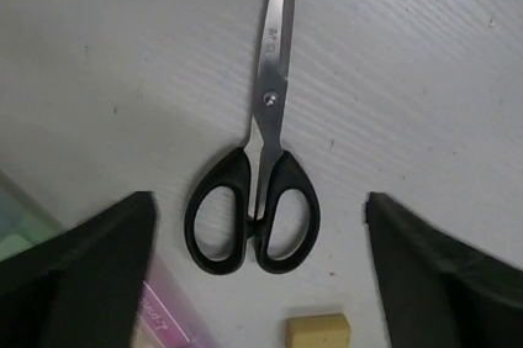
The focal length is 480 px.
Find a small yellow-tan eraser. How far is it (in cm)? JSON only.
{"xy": [315, 338], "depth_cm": 25.2}
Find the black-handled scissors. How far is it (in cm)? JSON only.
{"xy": [281, 173], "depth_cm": 22.0}
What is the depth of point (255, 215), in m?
0.228
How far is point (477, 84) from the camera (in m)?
0.232
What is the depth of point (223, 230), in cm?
23.0
